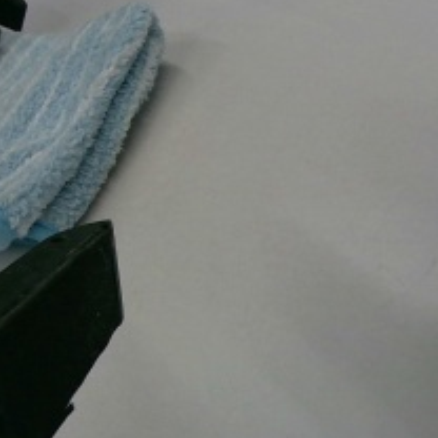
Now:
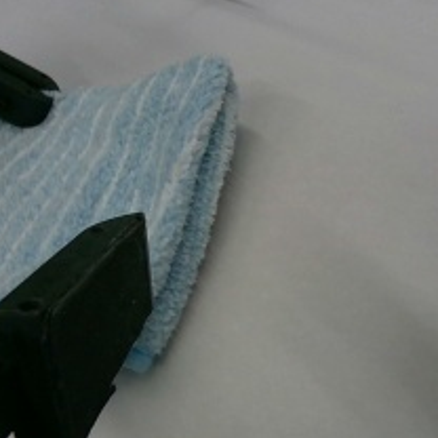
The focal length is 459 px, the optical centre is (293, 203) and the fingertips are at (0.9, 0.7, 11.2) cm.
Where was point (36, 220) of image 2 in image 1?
out of view
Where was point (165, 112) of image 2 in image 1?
[95, 48]
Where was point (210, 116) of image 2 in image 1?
[130, 50]
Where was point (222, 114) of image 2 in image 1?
[144, 52]
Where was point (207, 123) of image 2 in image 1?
[126, 55]
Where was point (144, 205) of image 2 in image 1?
[66, 120]
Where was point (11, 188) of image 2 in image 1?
out of view
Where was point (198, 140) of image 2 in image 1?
[116, 67]
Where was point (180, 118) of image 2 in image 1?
[104, 51]
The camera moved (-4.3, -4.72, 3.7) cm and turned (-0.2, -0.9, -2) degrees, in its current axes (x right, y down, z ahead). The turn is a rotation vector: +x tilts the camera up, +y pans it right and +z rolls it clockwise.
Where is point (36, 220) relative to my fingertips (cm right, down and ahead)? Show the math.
Match in image 1: out of view, so can't triangulate
Depth ≈ 18.9 cm
Right of the camera = (x - centre x) · depth / focal length = (36 - 293) · 18.9 / 459 = -10.6 cm
Down from the camera = (y - centre y) · depth / focal length = (220 - 203) · 18.9 / 459 = 0.7 cm
From the fingertips = (right, down, depth) - fingertips = (-10.6, 0.7, 18.9) - (0.9, 0.7, 11.2) = (-11.5, 0.0, 7.7) cm
Between the fingers? no
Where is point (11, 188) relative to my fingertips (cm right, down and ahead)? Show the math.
Match in image 1: out of view, so can't triangulate
Depth ≈ 20.7 cm
Right of the camera = (x - centre x) · depth / focal length = (11 - 293) · 20.7 / 459 = -12.7 cm
Down from the camera = (y - centre y) · depth / focal length = (188 - 203) · 20.7 / 459 = -0.7 cm
From the fingertips = (right, down, depth) - fingertips = (-12.7, -0.7, 20.7) - (0.9, 0.7, 11.2) = (-13.6, -1.4, 9.5) cm
Between the fingers? no
